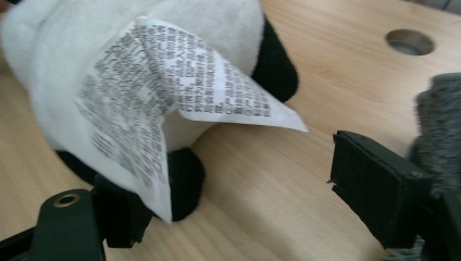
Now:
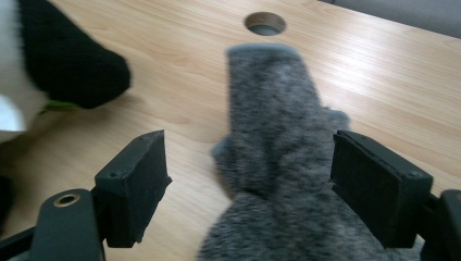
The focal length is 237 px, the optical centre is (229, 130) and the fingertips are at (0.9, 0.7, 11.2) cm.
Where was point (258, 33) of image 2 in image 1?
[401, 51]
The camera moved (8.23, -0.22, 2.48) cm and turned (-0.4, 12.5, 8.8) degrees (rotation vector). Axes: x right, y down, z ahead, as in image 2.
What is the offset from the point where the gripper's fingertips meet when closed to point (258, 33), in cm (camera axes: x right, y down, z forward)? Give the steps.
Same point in image 1: (401, 51)
Lens distortion: small
Corrected for the turn = (401, 51) rotated by (0.4, -12.5, -8.8) degrees = (320, 39)
Disparity in x = 320 - 258 = 62 px
Pixels from centre = 320 - 229 = 91 px
Depth = (focal length * move right - pixels from centre * move ahead) / disparity = (237 * 8.23 - 91 * 2.48) / 62 = (1950.51 - 225.68) / 62 = 1724.83 / 62 = 27.8 cm
Right of the camera = (x - centre x) * depth / focal length = (258 - 229) * 27.8 / 237 = 3.4 cm
Down from the camera = (y - centre y) * depth / focal length = (33 - 130) * 27.8 / 237 = -11.4 cm
Offset = (right, down, depth) - fingertips = (3.4, -11.4, 27.8) - (0.9, 0.7, 11.2) = (2.5, -12.1, 16.6) cm
Would closing now pinch that exact spot? no
